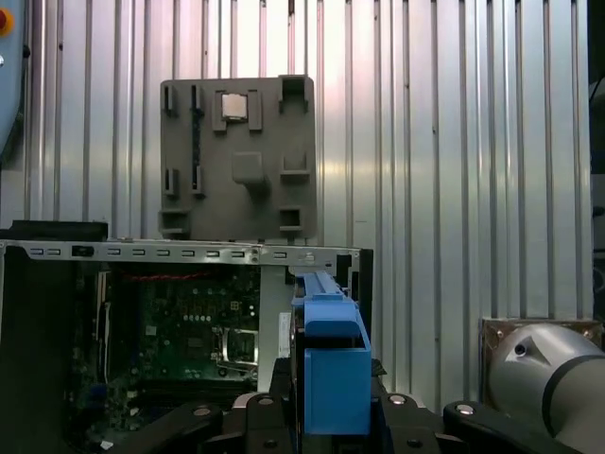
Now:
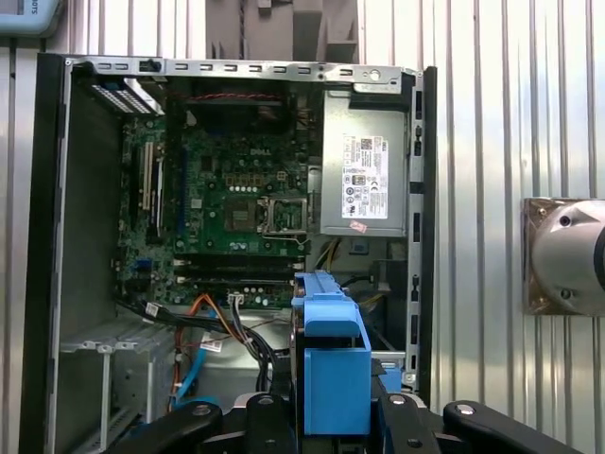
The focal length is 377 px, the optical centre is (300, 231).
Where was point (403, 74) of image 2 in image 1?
[338, 256]
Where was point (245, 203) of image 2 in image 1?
[199, 331]
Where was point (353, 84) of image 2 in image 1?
[287, 267]
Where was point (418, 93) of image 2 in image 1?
[354, 273]
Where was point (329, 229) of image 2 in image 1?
hidden
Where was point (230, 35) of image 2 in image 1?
[185, 156]
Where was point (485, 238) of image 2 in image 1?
[442, 359]
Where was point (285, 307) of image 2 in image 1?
hidden
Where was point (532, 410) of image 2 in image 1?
out of view
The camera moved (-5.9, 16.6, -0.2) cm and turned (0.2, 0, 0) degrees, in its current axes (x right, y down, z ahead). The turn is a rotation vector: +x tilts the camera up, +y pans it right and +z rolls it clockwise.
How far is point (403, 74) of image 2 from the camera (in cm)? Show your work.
Match in image 1: (338, 256)
Lens distortion: small
Corrected for the turn = (338, 256) rotated by (-0.2, 0, 0) degrees = (338, 257)
Shift in y = 257 - 74 = 183 px
Pixels from centre = 257 - 231 = 26 px
Depth = (focal length * move down - pixels from centre * move ahead) / shift = (377 * 16.6 - 26 * (-0.2)) / 183 = (6258.2 - (-5.2)) / 183 = 6263.4 / 183 = 34.2 cm
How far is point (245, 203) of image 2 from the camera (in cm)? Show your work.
Match in image 1: (199, 331)
Lens distortion: small
Corrected for the turn = (199, 331) rotated by (-0.2, 0, 0) degrees = (199, 332)
Shift in y = 332 - 203 = 129 px
Pixels from centre = 332 - 231 = 101 px
Depth = (focal length * move down - pixels from centre * move ahead) / shift = (377 * 16.6 - 101 * (-0.2)) / 129 = (6258.2 - (-20.2)) / 129 = 6278.4 / 129 = 48.7 cm
